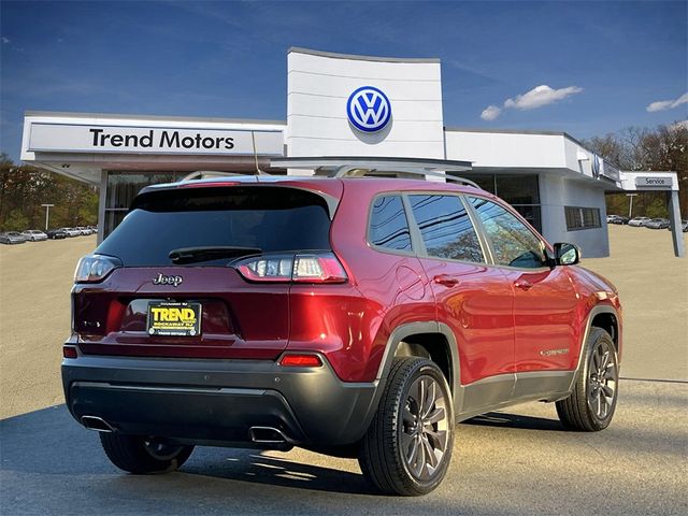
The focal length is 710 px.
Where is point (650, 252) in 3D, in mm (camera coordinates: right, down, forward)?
(16846, -325, 39219)

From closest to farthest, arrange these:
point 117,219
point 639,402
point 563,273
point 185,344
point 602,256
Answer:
point 185,344 → point 563,273 → point 639,402 → point 117,219 → point 602,256

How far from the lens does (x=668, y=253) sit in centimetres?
3775

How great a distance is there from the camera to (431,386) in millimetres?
4090

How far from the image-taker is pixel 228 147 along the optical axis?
23641mm

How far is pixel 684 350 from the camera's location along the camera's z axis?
421 inches

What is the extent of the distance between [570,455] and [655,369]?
4.99 metres

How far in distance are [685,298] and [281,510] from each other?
16.4 m

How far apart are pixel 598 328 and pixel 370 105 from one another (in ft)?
66.5

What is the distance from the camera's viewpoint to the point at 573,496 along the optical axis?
409cm

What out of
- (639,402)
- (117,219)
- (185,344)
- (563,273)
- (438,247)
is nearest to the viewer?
(185,344)

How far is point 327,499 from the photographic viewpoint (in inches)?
158

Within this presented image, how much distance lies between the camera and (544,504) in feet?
12.9

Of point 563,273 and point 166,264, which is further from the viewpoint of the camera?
point 563,273

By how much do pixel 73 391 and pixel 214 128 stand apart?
20.6m

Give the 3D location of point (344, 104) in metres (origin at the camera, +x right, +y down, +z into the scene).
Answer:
(0.02, -5.43, 25.33)

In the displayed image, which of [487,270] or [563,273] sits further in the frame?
[563,273]

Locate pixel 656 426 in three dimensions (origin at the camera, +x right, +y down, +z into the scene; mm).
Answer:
(2680, 1444, 6133)

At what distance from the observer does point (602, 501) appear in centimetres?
399

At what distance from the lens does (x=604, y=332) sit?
610 cm

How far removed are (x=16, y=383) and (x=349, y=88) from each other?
1850 cm

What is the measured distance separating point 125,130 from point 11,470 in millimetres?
19607

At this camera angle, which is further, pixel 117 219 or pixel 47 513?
pixel 117 219
